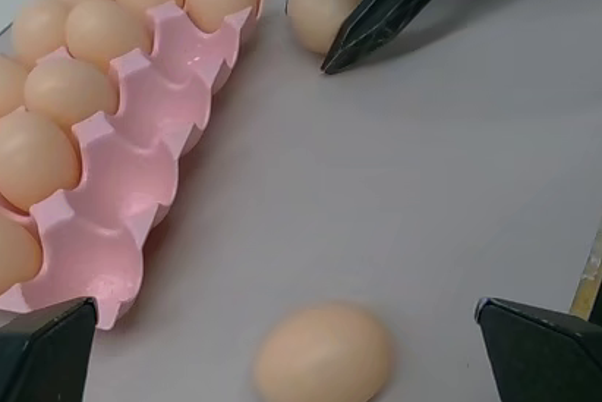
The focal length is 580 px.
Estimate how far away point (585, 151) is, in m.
0.245
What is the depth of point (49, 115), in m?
0.260
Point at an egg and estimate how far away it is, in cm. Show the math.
Position in the image: (325, 360)
Edge pixels: (259, 394), (387, 330)
Size in the image = sqrt((387 - 259)^2 + (394 - 330)^2) = 143 px
True size ≈ 4.8 cm
Depth = focal length * true size / size in the image = 580 * 4.8 / 143 = 19.5 cm
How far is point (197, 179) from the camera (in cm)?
27.8
